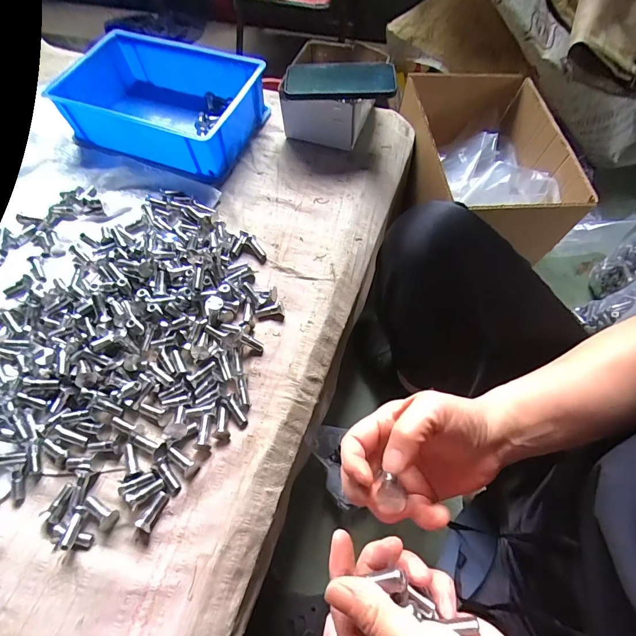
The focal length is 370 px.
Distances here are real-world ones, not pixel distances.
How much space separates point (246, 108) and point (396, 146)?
252mm

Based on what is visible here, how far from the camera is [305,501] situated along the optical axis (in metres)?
0.648

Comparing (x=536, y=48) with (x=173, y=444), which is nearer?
(x=173, y=444)

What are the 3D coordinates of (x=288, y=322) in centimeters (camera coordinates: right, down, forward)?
(-3.7, 0.5, 47.1)

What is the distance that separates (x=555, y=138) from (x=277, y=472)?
2.322 feet

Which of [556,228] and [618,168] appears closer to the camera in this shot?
[556,228]

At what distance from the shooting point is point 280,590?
58.1 centimetres

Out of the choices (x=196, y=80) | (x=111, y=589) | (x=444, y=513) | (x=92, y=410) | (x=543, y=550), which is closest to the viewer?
(x=444, y=513)

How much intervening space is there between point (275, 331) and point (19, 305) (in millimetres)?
332

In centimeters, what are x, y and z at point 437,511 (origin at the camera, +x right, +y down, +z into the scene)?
(7.8, 12.6, 24.3)

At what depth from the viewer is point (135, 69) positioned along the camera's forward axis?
0.695 m

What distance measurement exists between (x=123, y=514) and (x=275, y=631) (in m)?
0.338

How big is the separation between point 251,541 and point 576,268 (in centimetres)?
87.1

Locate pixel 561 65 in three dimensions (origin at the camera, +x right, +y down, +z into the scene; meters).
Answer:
(0.557, -0.577, 0.854)

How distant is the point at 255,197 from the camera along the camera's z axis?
0.578 metres

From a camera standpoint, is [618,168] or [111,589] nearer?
[111,589]

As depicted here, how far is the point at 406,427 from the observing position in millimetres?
239

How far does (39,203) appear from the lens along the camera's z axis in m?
0.581

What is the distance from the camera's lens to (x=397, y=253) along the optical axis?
15.13 inches

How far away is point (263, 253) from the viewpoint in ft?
1.696

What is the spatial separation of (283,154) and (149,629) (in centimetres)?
62.7

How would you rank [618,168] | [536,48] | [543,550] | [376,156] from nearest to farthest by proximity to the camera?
[543,550]
[376,156]
[536,48]
[618,168]

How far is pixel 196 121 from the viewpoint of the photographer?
64.4 cm
